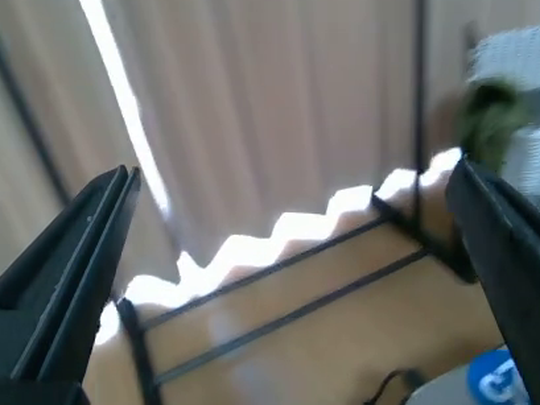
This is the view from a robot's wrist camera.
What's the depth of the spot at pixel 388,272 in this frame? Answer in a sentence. The spot at pixel 388,272 lies at roughly 1058 mm from the camera.
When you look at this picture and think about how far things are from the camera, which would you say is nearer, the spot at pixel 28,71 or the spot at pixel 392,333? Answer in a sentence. From the camera's viewpoint, the closer of the spot at pixel 28,71 and the spot at pixel 392,333 is the spot at pixel 28,71.
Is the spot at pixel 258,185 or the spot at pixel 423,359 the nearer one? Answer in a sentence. Of the spot at pixel 258,185 and the spot at pixel 423,359, the shallower in depth is the spot at pixel 423,359.
